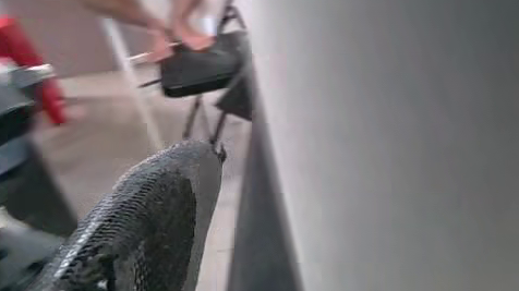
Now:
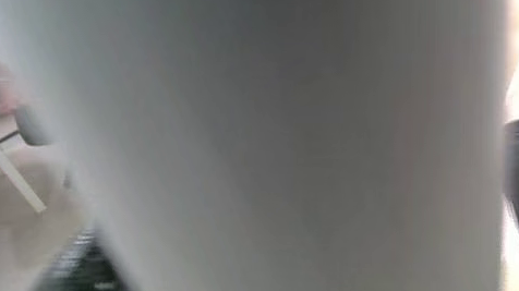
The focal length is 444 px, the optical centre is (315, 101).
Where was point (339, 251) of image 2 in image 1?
out of view
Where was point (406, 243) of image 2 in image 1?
out of view
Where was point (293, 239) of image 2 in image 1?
out of view
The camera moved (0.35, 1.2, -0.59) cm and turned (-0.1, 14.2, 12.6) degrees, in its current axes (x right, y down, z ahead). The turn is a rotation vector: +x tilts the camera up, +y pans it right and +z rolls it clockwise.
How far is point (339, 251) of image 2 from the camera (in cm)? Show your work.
Match in image 1: out of view, so can't triangulate
Depth ≈ 5.5 cm
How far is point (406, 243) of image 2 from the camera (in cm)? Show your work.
Match in image 1: out of view, so can't triangulate
Depth ≈ 5.6 cm
